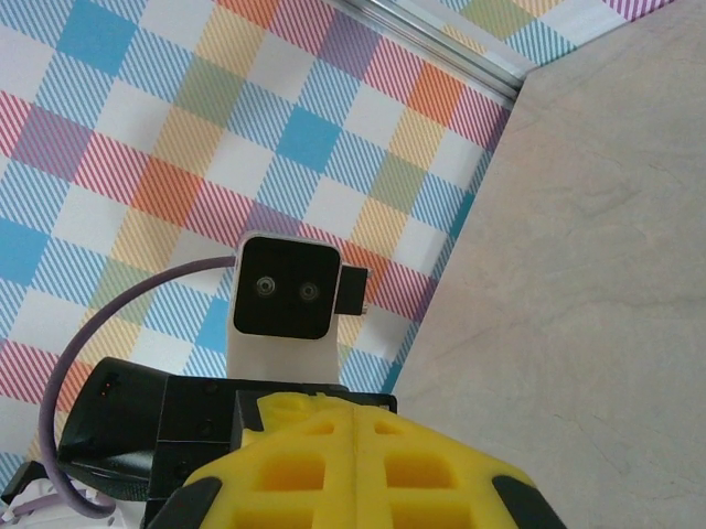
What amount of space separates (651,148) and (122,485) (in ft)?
1.730

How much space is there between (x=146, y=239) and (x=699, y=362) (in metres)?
0.705

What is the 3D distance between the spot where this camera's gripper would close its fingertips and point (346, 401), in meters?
0.063

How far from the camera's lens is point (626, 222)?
42.8cm

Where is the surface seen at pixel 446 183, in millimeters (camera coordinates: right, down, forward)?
(183, -153, 805)

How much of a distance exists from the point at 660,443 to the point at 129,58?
80.4 cm

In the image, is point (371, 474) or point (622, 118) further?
point (622, 118)

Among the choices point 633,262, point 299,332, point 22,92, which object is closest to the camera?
point 299,332

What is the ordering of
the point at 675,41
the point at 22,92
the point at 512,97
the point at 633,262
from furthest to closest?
the point at 512,97 > the point at 22,92 > the point at 675,41 > the point at 633,262

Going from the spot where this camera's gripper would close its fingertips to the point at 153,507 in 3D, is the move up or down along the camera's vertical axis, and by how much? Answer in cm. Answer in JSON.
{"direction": "down", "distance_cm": 5.0}

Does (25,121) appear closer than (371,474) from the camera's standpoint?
No

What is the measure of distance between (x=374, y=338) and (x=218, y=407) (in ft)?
2.139

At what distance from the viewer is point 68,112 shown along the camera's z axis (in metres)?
0.651

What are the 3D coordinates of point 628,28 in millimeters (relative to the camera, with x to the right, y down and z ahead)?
(354, -300, 542)

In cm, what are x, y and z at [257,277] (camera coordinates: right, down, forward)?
(-3.7, 0.5, 17.8)

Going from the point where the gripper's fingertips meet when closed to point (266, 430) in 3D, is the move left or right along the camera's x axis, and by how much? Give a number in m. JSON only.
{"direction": "left", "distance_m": 0.024}

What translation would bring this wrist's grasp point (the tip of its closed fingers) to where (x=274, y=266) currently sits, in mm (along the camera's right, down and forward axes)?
(-32, -35, 86)

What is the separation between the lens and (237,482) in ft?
0.206

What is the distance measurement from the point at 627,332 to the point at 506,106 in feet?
1.855

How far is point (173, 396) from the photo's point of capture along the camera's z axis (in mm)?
162

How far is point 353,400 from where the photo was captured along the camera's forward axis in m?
0.165

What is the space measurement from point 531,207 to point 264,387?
0.516 meters

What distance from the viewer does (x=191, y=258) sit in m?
0.714

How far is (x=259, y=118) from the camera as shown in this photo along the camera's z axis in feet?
2.350

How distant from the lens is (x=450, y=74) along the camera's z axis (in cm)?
78.4

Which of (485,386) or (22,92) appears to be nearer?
(485,386)

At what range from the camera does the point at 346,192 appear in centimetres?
76.3
